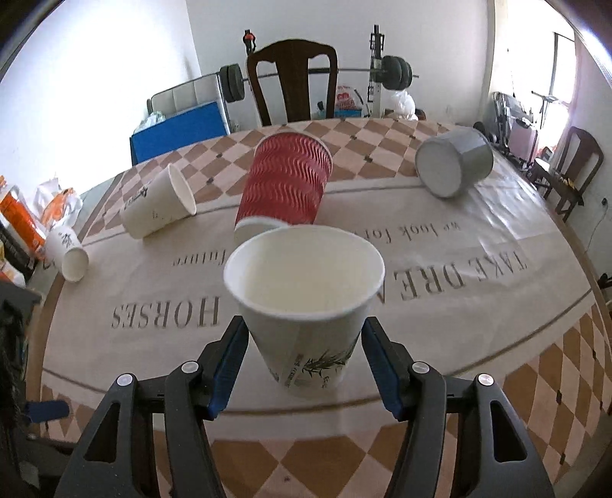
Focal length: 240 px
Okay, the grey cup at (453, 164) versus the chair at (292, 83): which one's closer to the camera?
The grey cup.
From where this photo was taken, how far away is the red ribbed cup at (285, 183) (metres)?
About 0.190 m.
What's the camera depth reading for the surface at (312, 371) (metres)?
About 0.103 m.
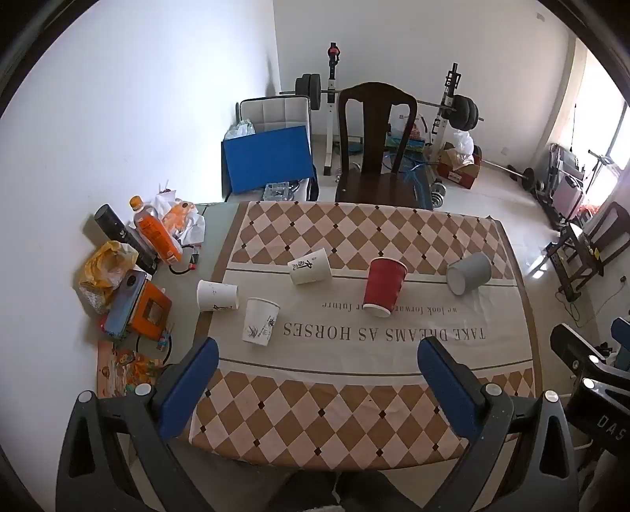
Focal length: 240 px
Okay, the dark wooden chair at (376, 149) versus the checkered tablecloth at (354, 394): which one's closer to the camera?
The checkered tablecloth.
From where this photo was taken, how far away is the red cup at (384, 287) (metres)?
About 0.486 m.
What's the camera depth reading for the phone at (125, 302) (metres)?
About 0.406 m.
